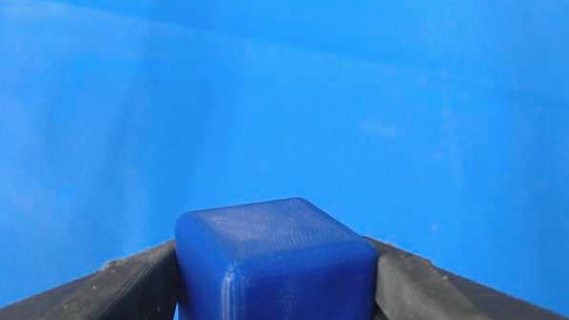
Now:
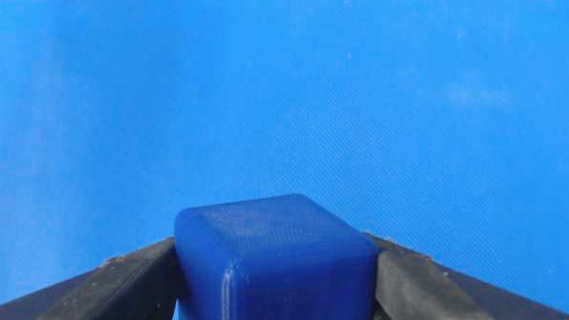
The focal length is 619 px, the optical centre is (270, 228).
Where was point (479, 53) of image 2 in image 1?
[377, 103]
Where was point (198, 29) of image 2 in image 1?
[223, 77]
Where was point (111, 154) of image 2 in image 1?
[174, 141]
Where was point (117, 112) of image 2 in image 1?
[177, 119]
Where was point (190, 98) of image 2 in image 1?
[218, 114]
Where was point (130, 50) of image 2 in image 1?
[185, 86]
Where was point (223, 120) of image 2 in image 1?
[235, 127]
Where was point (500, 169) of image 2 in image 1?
[383, 163]
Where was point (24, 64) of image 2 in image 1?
[125, 89]
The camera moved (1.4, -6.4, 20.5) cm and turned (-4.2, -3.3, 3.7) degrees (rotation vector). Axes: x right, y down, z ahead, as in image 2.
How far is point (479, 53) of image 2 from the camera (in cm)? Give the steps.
In image 1: (377, 103)
Lens distortion: small
Without the rotation = (377, 103) rotated by (4.2, 3.3, -3.7) degrees = (406, 45)
Parallax in x = 406 - 479 = -73 px
Pixels from centre = 406 - 270 = 136 px
Depth = (focal length * move right - pixels from centre * move ahead) / parallax = (619 * 1.4 - 136 * 20.5) / (-73) = (866.6 - 2788) / (-73) = -1921.4 / (-73) = 26.3 cm
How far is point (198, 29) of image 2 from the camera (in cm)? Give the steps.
In image 1: (223, 77)
Lens distortion: small
Without the rotation = (223, 77) rotated by (4.2, 3.3, -3.7) degrees = (247, 31)
Parallax in x = 247 - 198 = 49 px
Pixels from centre = 247 - 270 = -23 px
Depth = (focal length * move right - pixels from centre * move ahead) / parallax = (619 * 1.4 - (-23) * 20.5) / 49 = (866.6 - (-471.5)) / 49 = 1338.1 / 49 = 27.3 cm
